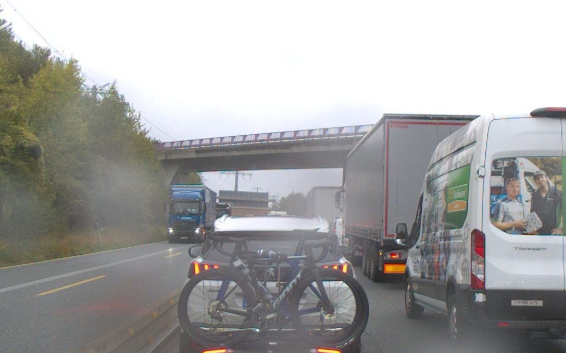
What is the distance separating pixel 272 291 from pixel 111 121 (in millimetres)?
60583

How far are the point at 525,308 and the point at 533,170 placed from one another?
1438 mm

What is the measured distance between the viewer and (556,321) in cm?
874

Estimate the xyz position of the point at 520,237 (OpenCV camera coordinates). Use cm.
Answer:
(258, 63, 893)

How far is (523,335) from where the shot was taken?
9.46m

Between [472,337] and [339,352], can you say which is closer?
[339,352]

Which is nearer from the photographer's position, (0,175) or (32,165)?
(0,175)

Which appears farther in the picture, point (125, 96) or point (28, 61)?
point (28, 61)

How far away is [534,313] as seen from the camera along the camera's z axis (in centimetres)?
881

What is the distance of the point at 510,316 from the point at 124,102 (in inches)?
2365

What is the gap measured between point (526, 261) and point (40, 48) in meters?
68.8

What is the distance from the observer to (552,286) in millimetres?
8837

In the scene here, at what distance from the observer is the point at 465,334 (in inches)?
363

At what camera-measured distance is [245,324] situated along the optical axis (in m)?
7.20

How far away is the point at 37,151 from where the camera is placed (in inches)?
1515

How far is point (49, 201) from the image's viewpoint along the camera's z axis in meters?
40.2

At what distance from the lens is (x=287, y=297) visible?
277 inches

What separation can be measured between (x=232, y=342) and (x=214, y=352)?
18 cm

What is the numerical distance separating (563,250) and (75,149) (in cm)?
4850

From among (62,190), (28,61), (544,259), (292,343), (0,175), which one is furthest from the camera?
(28,61)

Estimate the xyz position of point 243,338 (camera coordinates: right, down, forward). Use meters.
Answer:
(-0.33, 1.31, 7.03)

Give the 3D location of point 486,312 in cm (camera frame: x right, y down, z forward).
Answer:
(220, 140, 886)

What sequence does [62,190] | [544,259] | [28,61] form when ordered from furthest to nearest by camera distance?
[28,61]
[62,190]
[544,259]
